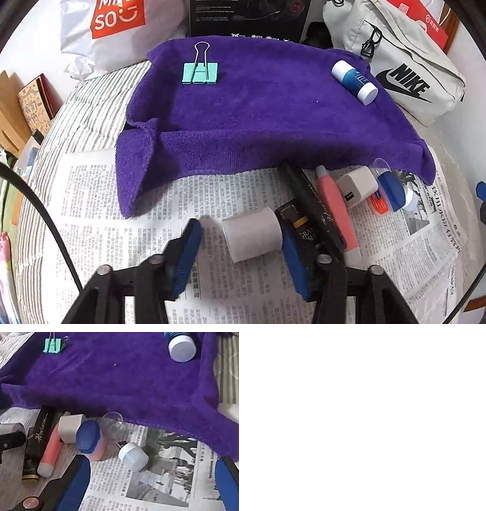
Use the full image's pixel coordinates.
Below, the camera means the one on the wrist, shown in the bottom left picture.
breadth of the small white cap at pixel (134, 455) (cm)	2.9
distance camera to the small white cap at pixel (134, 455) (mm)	210
